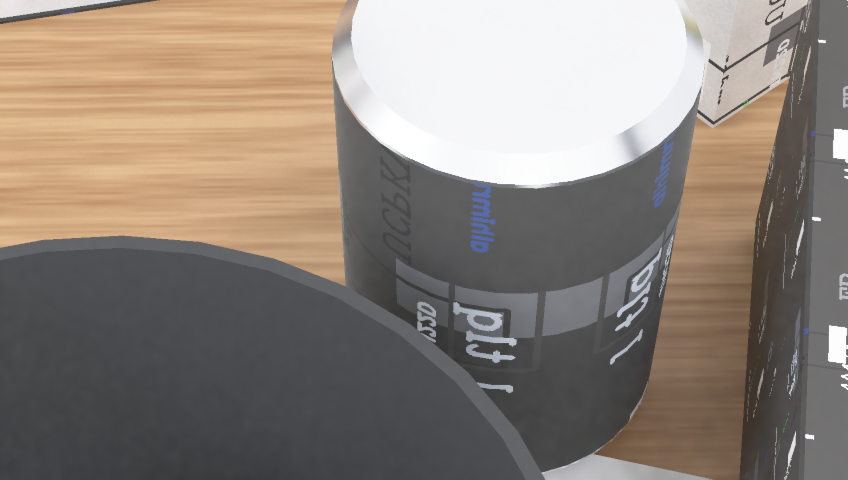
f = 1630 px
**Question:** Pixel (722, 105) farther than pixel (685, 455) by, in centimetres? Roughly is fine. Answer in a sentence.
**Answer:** Measured from the camera, pixel (722, 105) sits behind pixel (685, 455) by 6 centimeters.

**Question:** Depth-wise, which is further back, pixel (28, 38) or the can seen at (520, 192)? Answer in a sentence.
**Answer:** Ranking pixel (28, 38) and the can seen at (520, 192) by depth, the farther comes out as pixel (28, 38).

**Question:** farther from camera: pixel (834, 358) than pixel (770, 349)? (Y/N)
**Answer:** N

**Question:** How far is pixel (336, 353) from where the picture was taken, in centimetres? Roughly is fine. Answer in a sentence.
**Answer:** Judging by eye, pixel (336, 353) is 31 centimeters from the camera.

